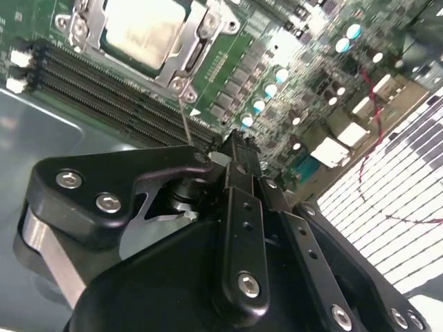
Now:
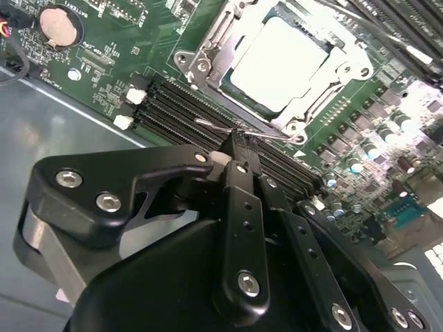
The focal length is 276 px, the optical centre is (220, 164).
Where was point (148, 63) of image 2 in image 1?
[33, 29]
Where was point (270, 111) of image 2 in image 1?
[153, 69]
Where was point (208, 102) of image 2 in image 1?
[98, 64]
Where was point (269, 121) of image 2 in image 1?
[154, 79]
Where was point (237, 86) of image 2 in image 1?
[114, 46]
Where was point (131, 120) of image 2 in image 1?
[23, 83]
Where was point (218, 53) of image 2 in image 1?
[90, 14]
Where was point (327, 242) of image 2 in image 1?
on the gripper
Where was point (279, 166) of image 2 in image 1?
[178, 125]
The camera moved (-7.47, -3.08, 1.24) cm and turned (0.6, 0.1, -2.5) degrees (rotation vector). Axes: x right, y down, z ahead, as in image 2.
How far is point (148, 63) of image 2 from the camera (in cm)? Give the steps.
In image 1: (33, 29)
Lens distortion: small
With the camera's turn undone = (33, 29) rotated by (-0.6, -0.1, 2.5) degrees = (39, 24)
Disparity in x = 39 - 148 = -109 px
Pixels from centre = 39 - 220 = -181 px
Depth = (focal length * move right - pixels from centre * move ahead) / disparity = (276 * (-7.47) - (-181) * 1.24) / (-109) = (-2061.72 - (-224.44)) / (-109) = -1837.28 / (-109) = 16.9 cm
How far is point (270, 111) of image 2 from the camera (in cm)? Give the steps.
In image 1: (153, 69)
Lens distortion: small
With the camera's turn undone = (153, 69) rotated by (-0.6, -0.1, 2.5) degrees = (157, 69)
Disparity in x = 157 - 270 = -113 px
Pixels from centre = 157 - 220 = -63 px
Depth = (focal length * move right - pixels from centre * move ahead) / disparity = (276 * (-7.47) - (-63) * 1.24) / (-113) = (-2061.72 - (-78.12)) / (-113) = -1983.6 / (-113) = 17.6 cm
